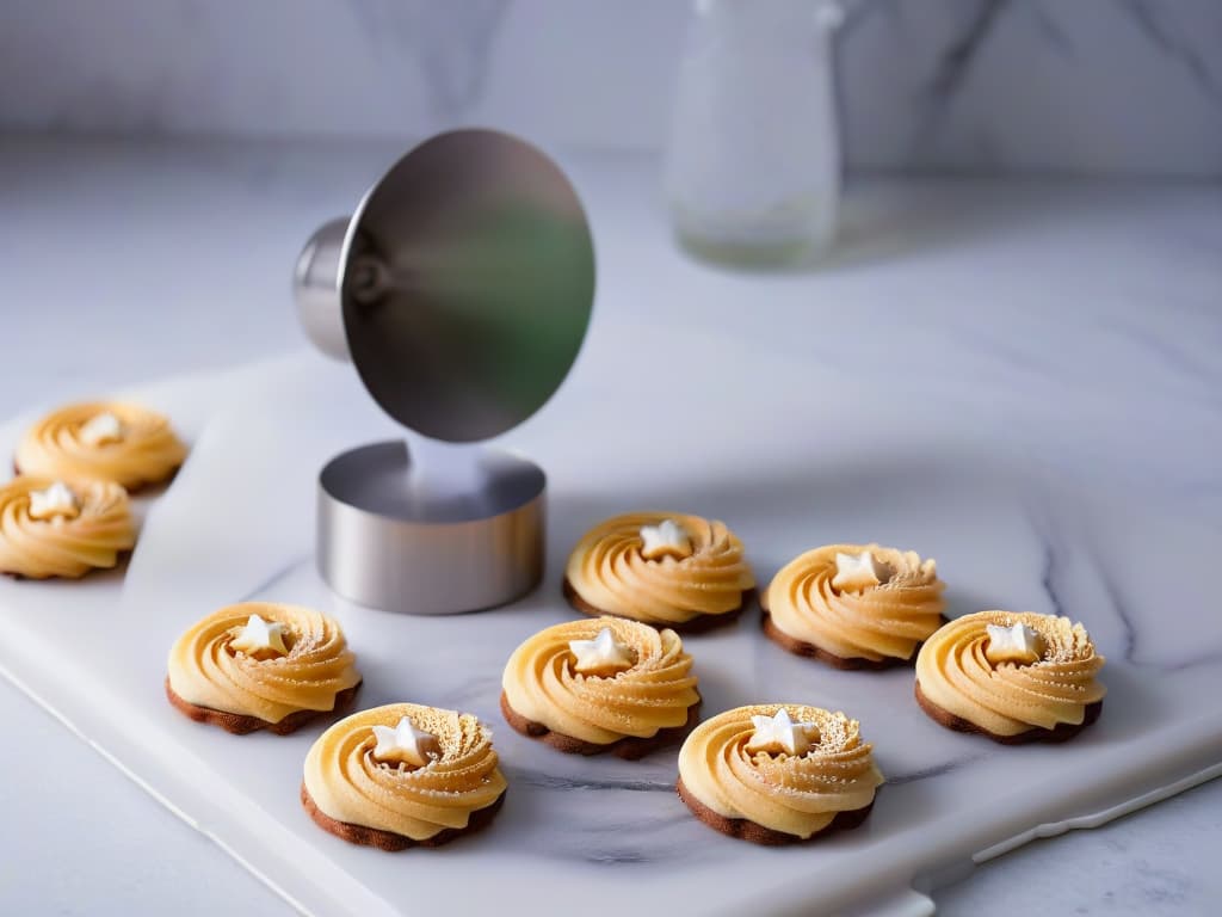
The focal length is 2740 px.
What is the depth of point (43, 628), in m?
0.736
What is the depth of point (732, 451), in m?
0.882
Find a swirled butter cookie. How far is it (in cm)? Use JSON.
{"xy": [403, 777], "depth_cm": 65.3}
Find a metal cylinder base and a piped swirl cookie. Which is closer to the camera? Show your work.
Metal cylinder base: at (427, 535), depth ≈ 75.6 cm
Piped swirl cookie: at (778, 773), depth ≈ 65.9 cm
Compare the depths: 65.9 < 75.6
Answer: piped swirl cookie
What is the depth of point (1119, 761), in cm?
69.2
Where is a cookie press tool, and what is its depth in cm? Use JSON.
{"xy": [445, 368], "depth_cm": 79.4}
